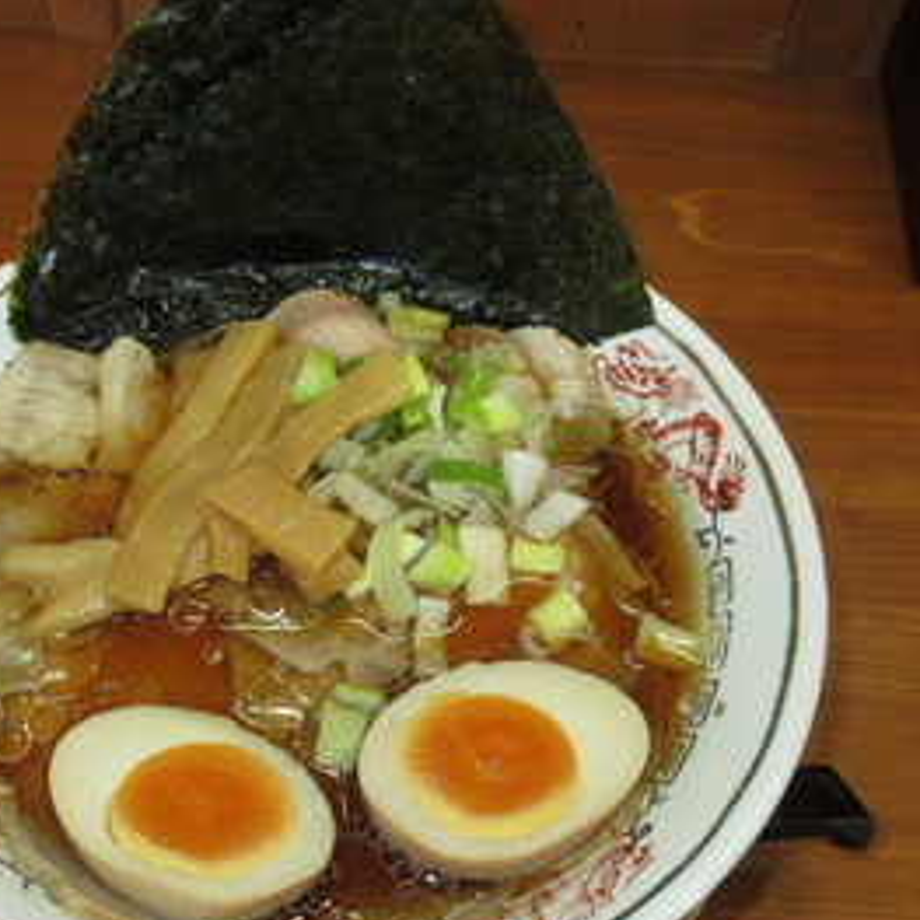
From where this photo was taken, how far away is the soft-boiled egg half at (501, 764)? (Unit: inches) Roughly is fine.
roughly 13 inches
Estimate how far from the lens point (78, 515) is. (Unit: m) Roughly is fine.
roughly 0.39 metres
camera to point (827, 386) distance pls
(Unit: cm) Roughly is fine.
roughly 46 centimetres
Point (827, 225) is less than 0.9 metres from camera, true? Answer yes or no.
yes
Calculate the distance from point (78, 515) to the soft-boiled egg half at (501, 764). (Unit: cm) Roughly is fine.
roughly 11 centimetres
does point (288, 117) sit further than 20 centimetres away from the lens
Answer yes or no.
yes
